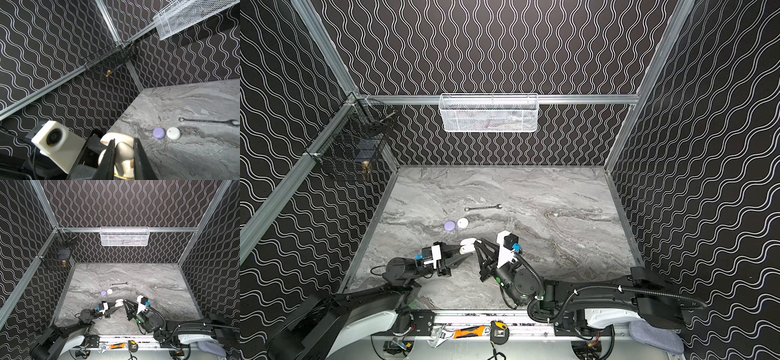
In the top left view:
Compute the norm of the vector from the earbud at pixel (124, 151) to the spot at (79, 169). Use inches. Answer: 4.1 inches.
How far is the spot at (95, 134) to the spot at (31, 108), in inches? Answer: 18.3 inches.
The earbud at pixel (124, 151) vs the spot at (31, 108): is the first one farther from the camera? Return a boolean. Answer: False
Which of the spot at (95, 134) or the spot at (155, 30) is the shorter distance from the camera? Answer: The spot at (95, 134).
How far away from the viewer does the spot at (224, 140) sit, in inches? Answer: 11.5 inches.
